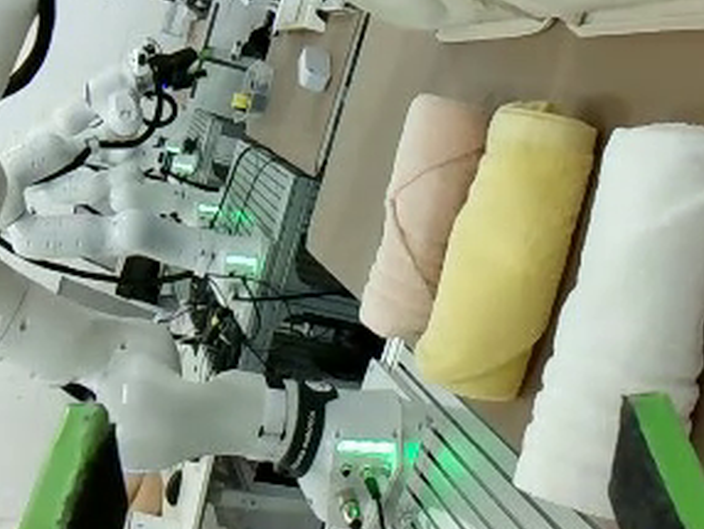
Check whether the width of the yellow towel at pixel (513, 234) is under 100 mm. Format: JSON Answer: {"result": true}
